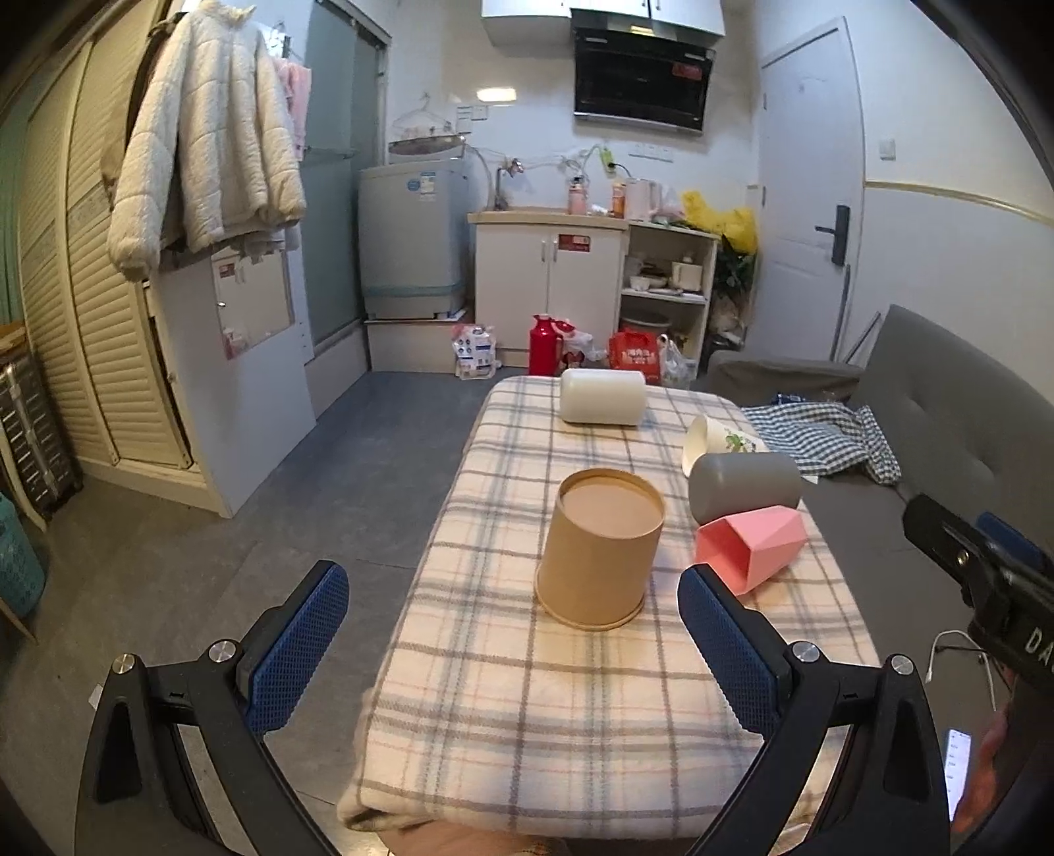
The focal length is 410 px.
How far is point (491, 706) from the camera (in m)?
0.21
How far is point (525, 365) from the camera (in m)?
2.04
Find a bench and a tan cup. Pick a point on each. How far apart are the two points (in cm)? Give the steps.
Bench: pixel (527, 712), depth ≈ 21.0 cm
Tan cup: pixel (601, 548), depth ≈ 22.8 cm
Gap across the image ≈ 11.0 cm
Depth gap = 22.8 − 21.0 = 1.8 cm
Distance = √(gap across the image² + depth gap²) = √(11.0² + 1.8²) = 11.1 cm
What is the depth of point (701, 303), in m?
1.82
